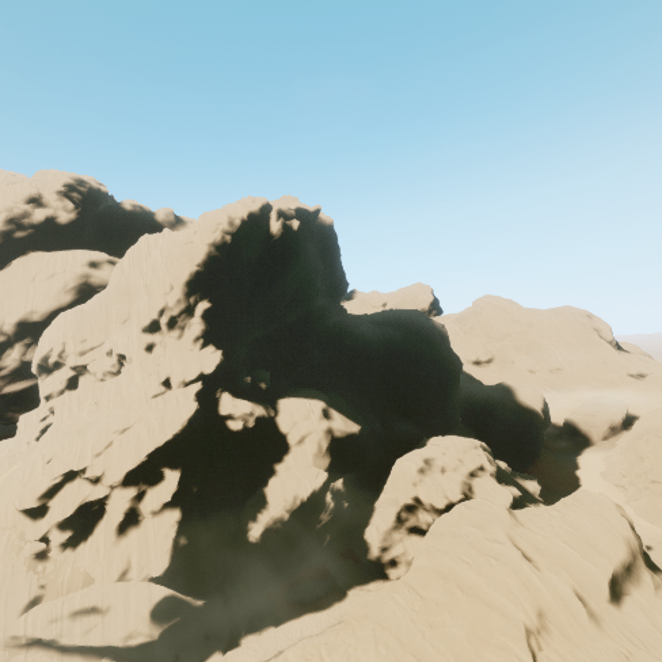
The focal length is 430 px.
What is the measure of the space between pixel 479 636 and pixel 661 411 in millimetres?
45436

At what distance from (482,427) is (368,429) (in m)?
27.3

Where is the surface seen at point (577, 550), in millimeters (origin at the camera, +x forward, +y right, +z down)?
(26486, 14396, 12832)

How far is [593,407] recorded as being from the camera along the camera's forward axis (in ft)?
262

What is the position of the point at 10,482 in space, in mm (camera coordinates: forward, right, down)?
(47082, -35301, 16552)

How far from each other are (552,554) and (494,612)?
569 centimetres

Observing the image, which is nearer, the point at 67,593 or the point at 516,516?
the point at 516,516

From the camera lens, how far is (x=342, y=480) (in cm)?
4637

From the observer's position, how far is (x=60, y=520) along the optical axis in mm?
39606

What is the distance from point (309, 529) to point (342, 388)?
18719mm

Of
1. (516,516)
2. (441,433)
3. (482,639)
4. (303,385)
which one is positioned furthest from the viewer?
(441,433)

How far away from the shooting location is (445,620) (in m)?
24.1

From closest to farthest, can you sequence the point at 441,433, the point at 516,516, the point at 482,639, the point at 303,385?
the point at 482,639 < the point at 516,516 < the point at 303,385 < the point at 441,433

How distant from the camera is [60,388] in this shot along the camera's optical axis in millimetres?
60629

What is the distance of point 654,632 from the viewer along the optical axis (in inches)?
915

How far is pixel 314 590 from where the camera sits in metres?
43.1

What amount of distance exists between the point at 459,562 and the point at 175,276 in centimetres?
3946

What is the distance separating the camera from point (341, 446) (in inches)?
1932

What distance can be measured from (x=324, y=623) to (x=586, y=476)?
4368 centimetres

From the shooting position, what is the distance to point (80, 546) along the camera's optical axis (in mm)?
39409

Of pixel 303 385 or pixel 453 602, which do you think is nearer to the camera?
pixel 453 602

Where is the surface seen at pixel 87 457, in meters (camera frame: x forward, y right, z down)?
(41.41, -23.49, 12.15)

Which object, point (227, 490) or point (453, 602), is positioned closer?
point (453, 602)
